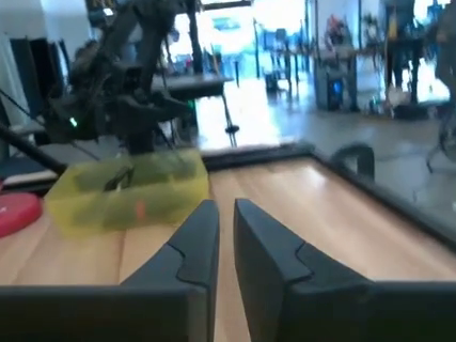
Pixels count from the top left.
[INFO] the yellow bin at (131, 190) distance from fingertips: 432 mm
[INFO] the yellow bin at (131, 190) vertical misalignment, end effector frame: 182 mm down
